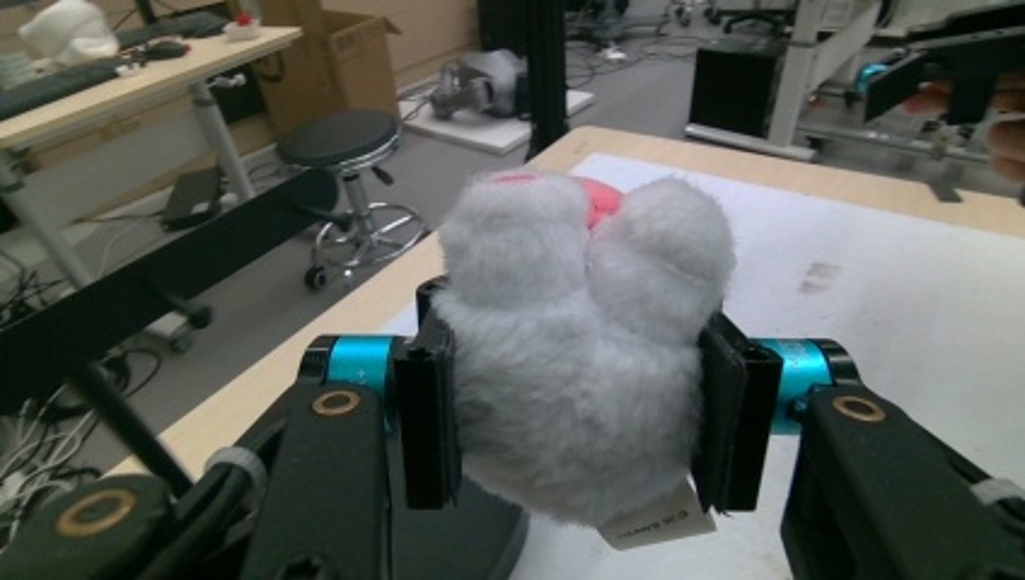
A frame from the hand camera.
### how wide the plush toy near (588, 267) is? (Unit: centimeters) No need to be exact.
roughly 4 centimeters

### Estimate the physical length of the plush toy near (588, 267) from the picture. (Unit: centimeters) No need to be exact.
roughly 6 centimeters

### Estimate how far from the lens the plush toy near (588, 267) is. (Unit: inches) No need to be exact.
roughly 3 inches

